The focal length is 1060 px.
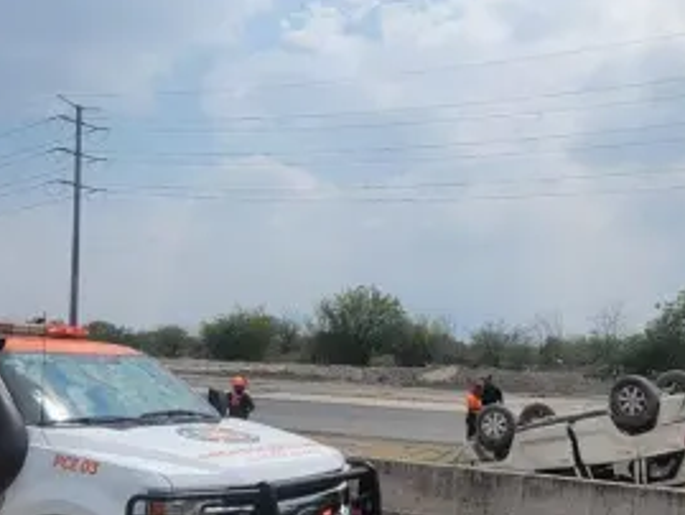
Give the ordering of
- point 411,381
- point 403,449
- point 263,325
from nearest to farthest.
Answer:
point 403,449
point 411,381
point 263,325

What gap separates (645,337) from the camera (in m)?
58.5

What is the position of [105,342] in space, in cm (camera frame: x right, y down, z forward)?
(-162, 59, 715)

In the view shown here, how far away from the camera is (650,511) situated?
8.32 meters

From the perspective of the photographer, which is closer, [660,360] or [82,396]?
[82,396]

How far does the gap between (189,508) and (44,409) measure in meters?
1.30

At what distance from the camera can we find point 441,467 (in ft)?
31.7

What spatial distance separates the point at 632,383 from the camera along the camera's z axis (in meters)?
12.2

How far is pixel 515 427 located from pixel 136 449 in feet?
30.0

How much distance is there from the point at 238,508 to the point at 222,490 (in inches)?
4.9

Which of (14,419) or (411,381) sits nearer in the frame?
(14,419)

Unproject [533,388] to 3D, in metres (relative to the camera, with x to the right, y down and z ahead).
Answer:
(8.76, 6.09, 48.97)

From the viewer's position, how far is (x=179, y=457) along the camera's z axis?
213 inches

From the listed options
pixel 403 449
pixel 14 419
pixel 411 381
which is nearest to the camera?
pixel 14 419

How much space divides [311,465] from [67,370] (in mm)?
1671

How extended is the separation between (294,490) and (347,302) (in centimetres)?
6424

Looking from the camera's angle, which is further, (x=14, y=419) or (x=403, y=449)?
(x=403, y=449)

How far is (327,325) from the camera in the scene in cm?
6978

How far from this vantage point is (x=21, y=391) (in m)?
5.98

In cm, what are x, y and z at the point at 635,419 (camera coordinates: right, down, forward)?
(337, 188, 1231)

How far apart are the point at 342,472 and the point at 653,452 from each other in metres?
7.25

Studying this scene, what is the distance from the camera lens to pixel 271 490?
17.6 feet

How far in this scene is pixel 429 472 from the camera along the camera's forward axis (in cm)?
974
